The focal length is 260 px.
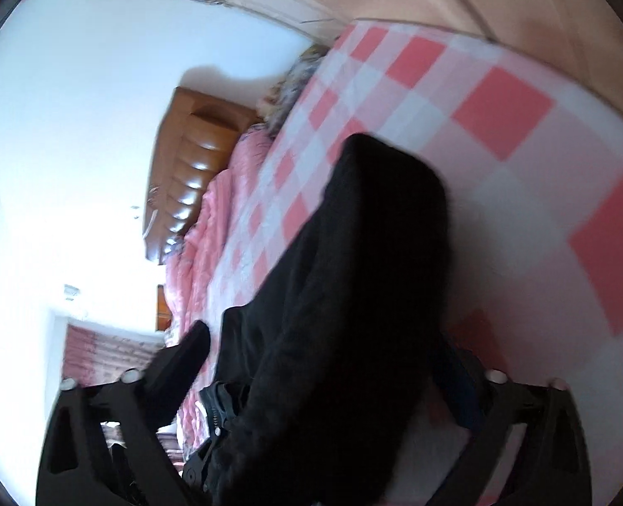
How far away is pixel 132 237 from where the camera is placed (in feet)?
7.101

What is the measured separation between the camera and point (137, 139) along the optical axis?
1.452 meters

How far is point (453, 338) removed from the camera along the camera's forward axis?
121mm

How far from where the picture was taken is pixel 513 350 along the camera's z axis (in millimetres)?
90

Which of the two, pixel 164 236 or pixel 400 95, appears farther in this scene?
pixel 164 236

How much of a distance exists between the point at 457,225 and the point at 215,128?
5.458 ft

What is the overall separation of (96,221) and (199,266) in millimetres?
1619

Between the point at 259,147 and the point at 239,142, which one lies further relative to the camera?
the point at 239,142

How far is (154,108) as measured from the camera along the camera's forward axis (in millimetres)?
1319

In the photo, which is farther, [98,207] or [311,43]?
[98,207]

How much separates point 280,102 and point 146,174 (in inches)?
49.15

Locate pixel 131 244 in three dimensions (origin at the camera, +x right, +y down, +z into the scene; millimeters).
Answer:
(-1897, -83, 2233)

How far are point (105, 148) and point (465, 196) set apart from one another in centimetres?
228.0

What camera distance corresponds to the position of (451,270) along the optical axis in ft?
0.430

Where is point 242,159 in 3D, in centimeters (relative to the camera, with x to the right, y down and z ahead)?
(-37.5, -50.4, 129.5)

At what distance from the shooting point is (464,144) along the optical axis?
0.130m

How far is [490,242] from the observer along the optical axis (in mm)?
112

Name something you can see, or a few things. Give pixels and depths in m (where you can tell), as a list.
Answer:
- brown padded headboard [187, 176]: 1.668 m
- pants [353, 289]
